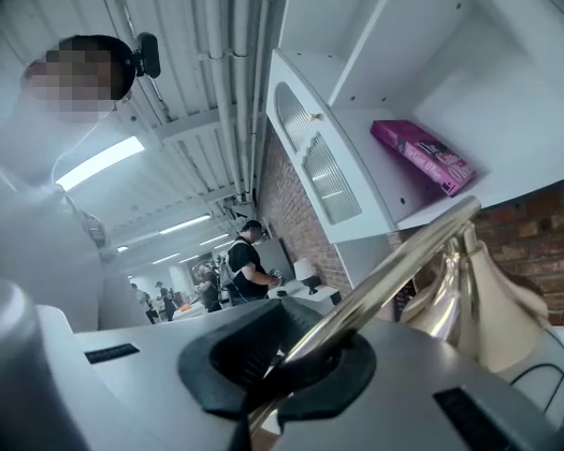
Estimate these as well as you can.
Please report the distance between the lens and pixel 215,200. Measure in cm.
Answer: Depth: 329.0 cm.
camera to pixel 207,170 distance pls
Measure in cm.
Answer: 260.1 cm or so.
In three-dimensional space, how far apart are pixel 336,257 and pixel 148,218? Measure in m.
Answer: ~3.657 m
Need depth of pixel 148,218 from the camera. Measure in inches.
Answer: Close to 113.4 in.
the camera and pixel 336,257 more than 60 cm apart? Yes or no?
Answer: Yes
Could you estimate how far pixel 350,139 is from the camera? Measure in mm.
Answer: I'd say 329 mm.
